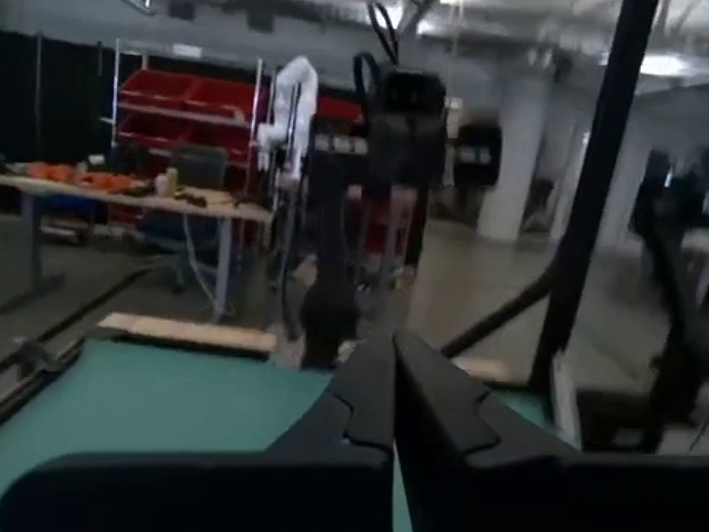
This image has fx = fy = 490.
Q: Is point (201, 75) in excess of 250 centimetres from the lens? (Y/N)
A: Y
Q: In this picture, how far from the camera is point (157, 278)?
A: 391.9 centimetres
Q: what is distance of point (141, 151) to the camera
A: 353.4 centimetres
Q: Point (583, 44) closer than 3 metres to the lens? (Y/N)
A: N
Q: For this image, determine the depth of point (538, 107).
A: 448.7 centimetres
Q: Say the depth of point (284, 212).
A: 293.9 centimetres
